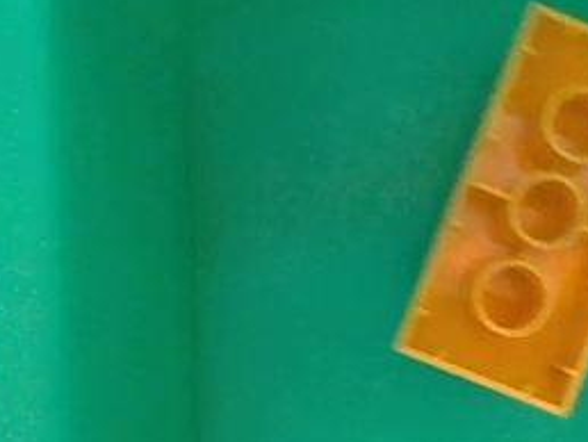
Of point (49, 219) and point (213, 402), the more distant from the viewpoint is point (213, 402).
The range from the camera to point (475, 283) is 15 centimeters.
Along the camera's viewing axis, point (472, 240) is 15 centimeters out.
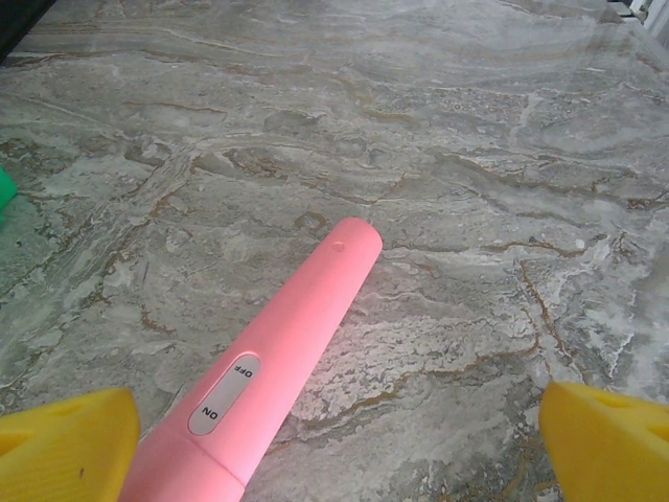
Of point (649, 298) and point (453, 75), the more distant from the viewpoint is point (453, 75).
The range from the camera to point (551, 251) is 18 centimeters.
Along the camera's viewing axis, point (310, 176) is 21 centimeters out.
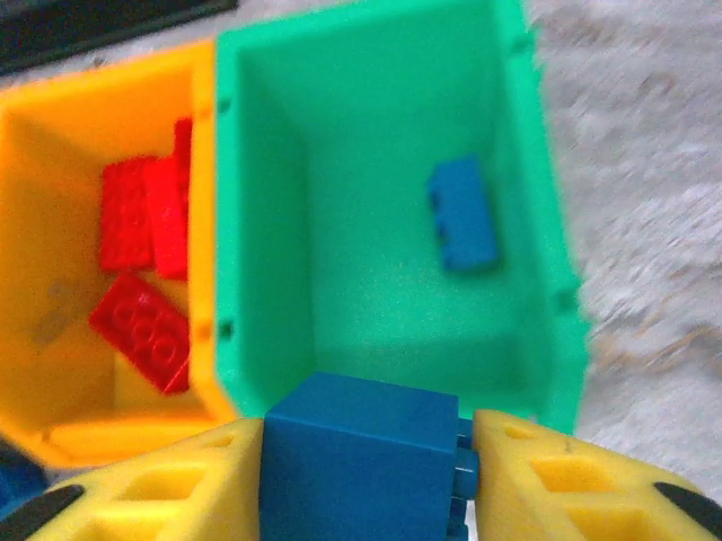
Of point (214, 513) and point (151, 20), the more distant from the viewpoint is point (151, 20).
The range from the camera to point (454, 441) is 8 centimeters.
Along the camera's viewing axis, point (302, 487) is 8 centimeters out.
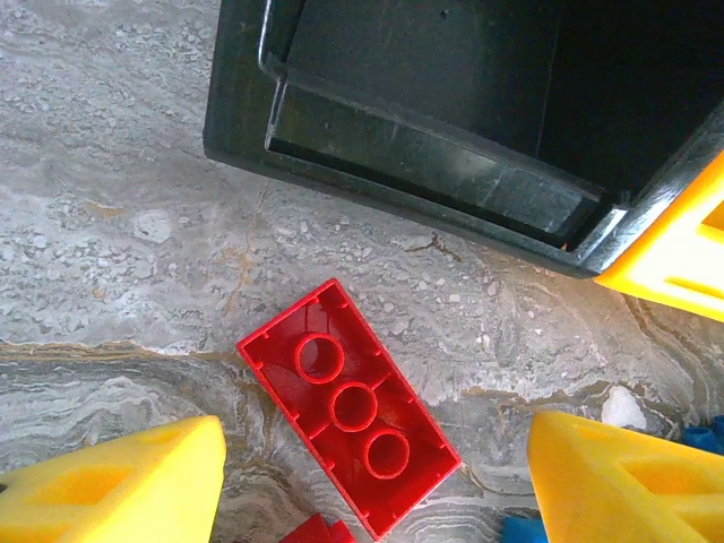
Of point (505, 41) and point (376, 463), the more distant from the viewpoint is point (505, 41).
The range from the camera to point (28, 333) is 12 centimeters.
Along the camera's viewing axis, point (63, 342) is 12 centimeters out.
